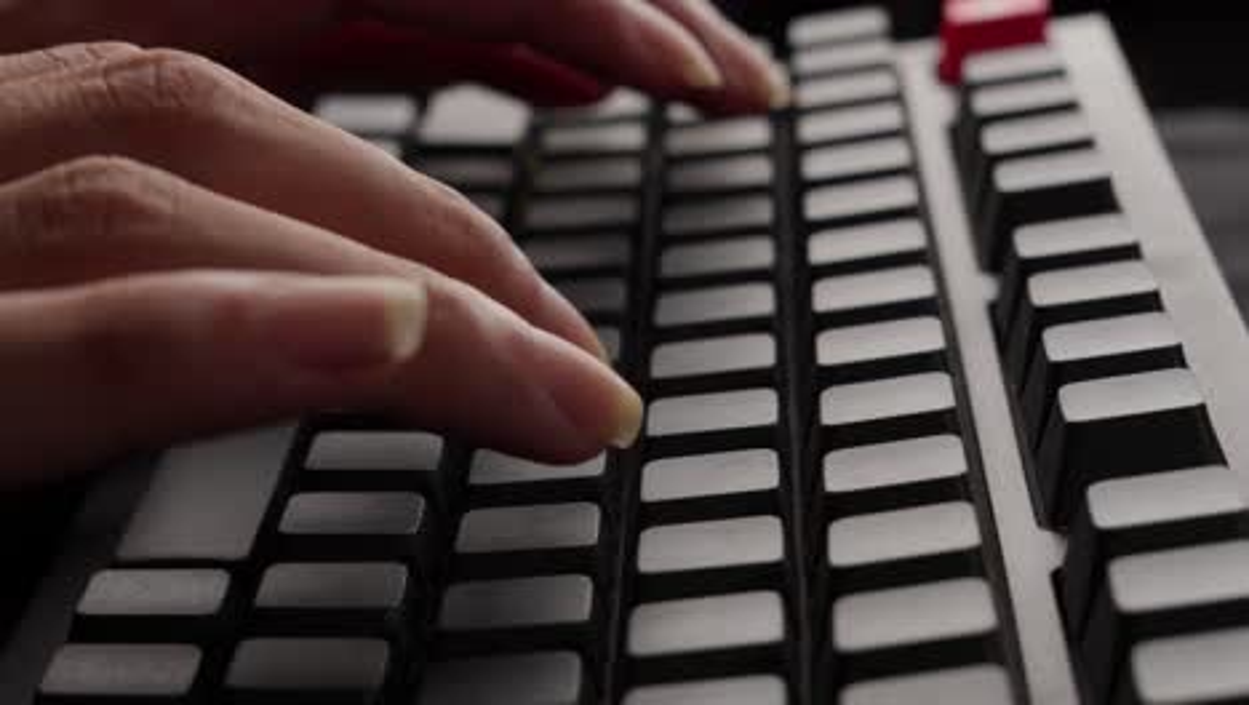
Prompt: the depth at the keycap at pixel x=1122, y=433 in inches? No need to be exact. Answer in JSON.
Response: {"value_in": 11}

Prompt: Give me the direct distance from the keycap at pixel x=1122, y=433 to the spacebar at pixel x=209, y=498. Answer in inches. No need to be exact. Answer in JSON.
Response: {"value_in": 4}

